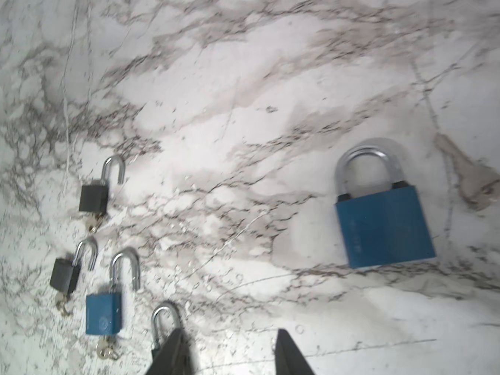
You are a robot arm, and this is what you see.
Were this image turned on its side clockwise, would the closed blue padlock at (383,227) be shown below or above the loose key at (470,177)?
above
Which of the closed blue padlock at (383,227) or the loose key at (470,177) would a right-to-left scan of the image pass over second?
the closed blue padlock
